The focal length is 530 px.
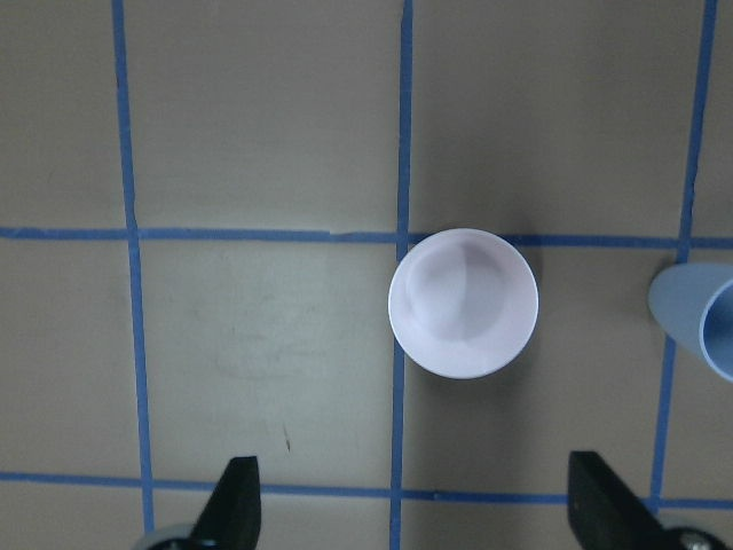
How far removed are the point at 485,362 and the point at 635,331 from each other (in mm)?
132

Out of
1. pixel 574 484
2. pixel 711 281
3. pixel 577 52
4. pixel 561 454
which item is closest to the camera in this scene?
pixel 574 484

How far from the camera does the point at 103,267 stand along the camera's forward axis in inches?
18.71

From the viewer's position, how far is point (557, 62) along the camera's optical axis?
1.429 feet

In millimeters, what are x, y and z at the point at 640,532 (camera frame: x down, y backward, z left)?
(54, -110, -56)

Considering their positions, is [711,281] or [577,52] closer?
[711,281]

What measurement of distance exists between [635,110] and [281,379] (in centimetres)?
38.0

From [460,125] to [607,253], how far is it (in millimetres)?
166

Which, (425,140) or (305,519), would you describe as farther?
(305,519)

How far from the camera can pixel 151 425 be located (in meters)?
0.490

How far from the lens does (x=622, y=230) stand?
0.449 m

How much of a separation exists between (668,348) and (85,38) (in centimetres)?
56.9

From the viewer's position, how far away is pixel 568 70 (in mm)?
436

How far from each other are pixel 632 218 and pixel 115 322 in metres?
0.464

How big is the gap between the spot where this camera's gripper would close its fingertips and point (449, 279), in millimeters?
306

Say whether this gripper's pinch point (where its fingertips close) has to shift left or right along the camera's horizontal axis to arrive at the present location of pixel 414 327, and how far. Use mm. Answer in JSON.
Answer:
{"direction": "right", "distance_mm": 25}

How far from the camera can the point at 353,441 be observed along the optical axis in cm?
48.1

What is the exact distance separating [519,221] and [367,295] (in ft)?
0.476

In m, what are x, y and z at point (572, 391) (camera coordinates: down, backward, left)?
(0.103, -0.465, -0.176)

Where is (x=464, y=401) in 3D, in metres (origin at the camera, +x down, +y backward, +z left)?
(0.113, -0.471, -0.083)

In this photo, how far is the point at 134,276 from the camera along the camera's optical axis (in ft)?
1.558

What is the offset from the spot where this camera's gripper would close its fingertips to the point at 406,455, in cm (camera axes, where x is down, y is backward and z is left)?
(10.6, -31.9, -1.9)

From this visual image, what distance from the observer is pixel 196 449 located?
1.608 feet

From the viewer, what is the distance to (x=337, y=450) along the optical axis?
1.584 feet

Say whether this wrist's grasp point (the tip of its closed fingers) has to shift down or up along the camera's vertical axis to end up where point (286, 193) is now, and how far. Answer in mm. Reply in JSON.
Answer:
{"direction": "up", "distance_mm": 129}

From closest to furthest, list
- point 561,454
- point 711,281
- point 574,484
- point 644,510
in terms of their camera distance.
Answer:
1. point 644,510
2. point 574,484
3. point 711,281
4. point 561,454

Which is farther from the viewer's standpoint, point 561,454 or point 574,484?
point 561,454
